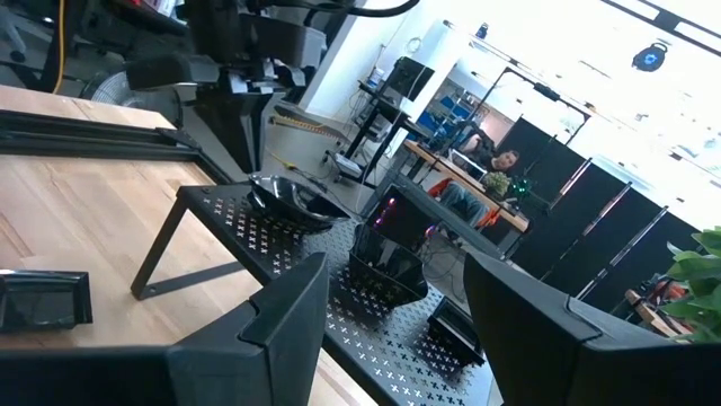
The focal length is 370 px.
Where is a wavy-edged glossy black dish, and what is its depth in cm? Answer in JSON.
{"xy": [284, 197], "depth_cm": 38.0}
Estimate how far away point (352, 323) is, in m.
0.300
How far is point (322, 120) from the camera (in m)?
5.051
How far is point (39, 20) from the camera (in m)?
2.697
